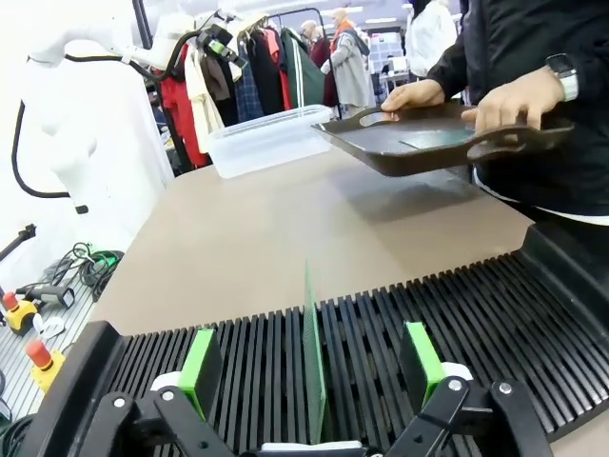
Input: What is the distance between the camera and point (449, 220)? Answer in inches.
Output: 16.3 inches, roughly.
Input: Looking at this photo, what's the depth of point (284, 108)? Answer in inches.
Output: The depth is 74.8 inches.
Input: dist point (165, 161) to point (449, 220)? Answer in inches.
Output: Straight line: 91.2 inches.
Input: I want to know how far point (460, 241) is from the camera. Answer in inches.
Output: It's roughly 14.4 inches from the lens.
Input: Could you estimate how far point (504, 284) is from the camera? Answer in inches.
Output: That's 10.3 inches.
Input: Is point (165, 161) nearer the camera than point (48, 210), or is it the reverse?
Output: It's point (48, 210).
